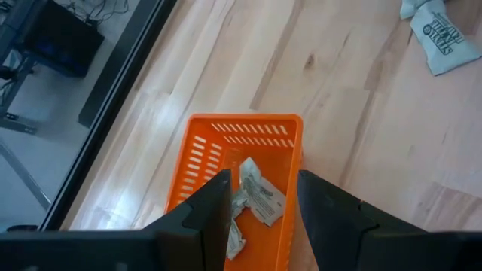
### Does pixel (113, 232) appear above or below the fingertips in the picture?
below

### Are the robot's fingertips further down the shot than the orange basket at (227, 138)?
yes

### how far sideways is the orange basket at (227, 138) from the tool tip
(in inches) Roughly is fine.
left by 1 inch

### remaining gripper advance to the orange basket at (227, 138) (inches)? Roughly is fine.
6 inches

